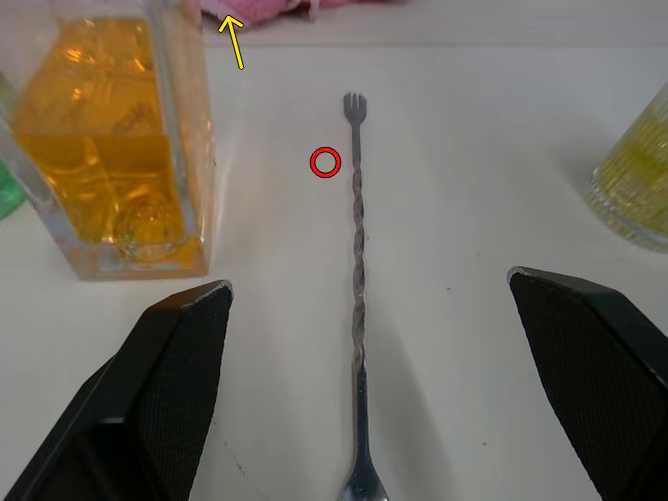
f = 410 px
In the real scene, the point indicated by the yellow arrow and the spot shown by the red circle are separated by 153 mm, point to point.
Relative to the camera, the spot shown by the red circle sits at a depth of 235 mm.
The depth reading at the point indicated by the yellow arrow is 299 mm.
